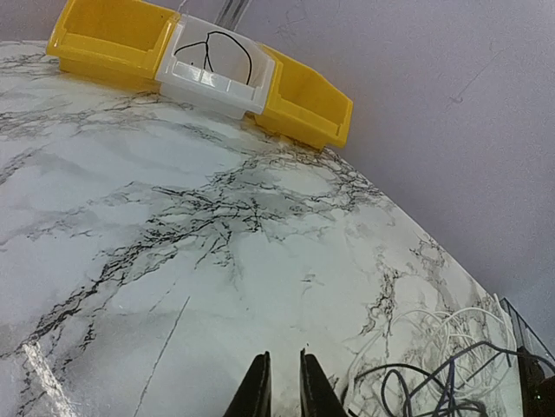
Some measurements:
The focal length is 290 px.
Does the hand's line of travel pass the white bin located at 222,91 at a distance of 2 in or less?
nope

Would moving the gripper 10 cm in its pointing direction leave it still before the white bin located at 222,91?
yep

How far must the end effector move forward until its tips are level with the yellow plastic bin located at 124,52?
8.1 in in the pointing direction.

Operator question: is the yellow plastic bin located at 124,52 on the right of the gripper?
nope

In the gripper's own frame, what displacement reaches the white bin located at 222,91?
The gripper should go 2.5 in left, 3.4 in up and 9.6 in forward.

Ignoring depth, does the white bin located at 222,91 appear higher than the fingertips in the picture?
Yep.

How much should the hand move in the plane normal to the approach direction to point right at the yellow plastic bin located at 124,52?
Go 6.1 in left and 5.3 in up.

